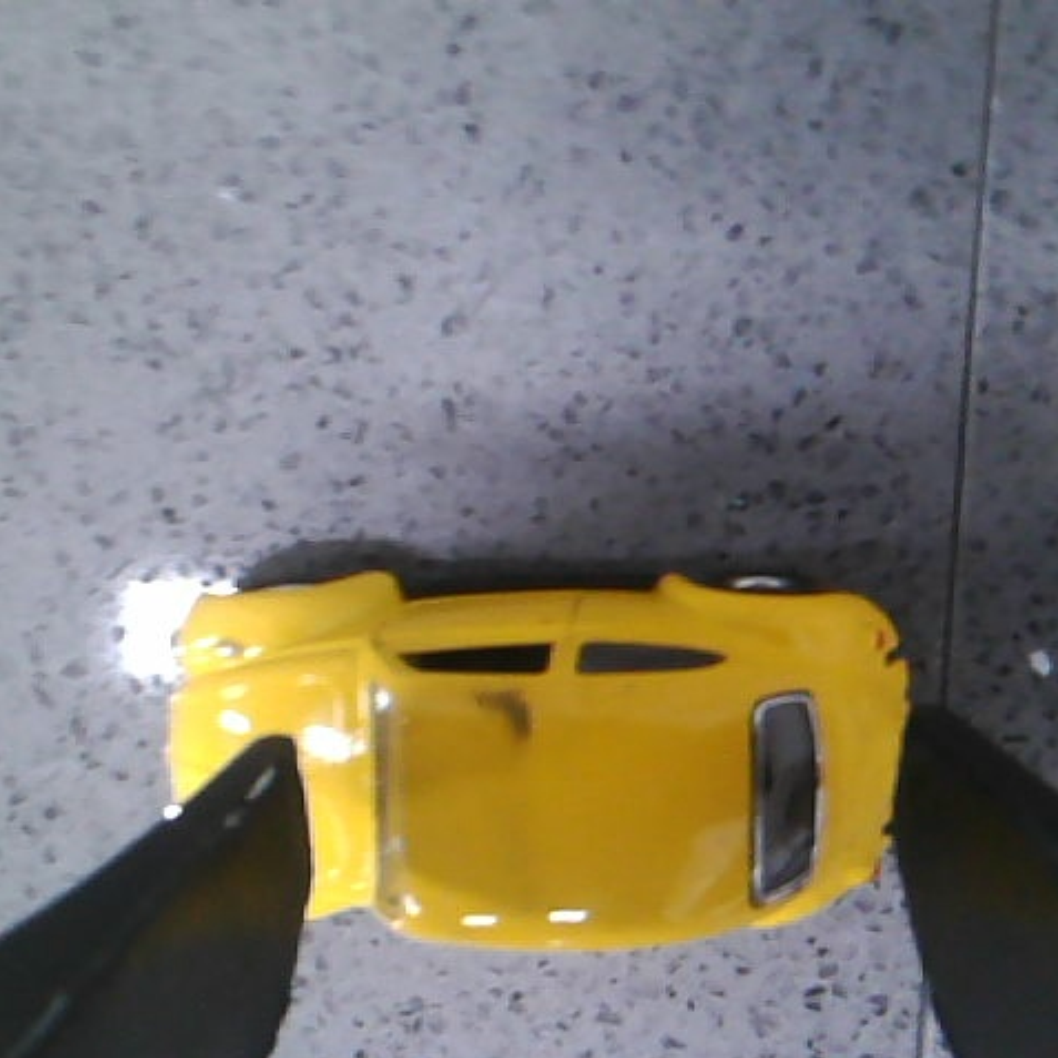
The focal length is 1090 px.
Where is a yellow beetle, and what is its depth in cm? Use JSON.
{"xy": [586, 770], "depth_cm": 13.1}
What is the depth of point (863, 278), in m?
0.160
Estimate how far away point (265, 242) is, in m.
0.164
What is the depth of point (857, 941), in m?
0.170
